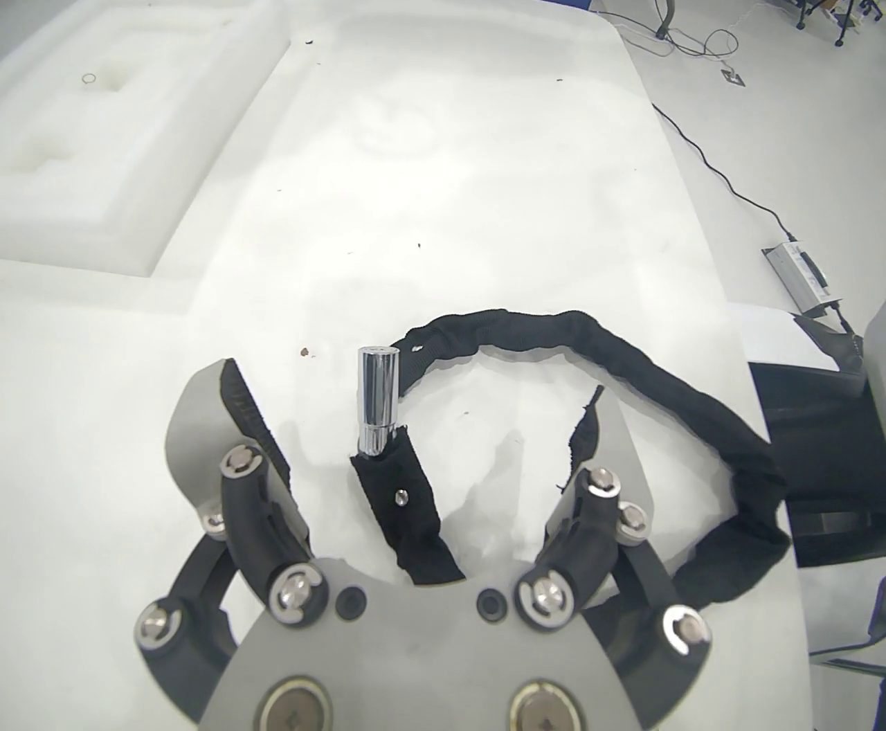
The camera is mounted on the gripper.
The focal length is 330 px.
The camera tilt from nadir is 24°.
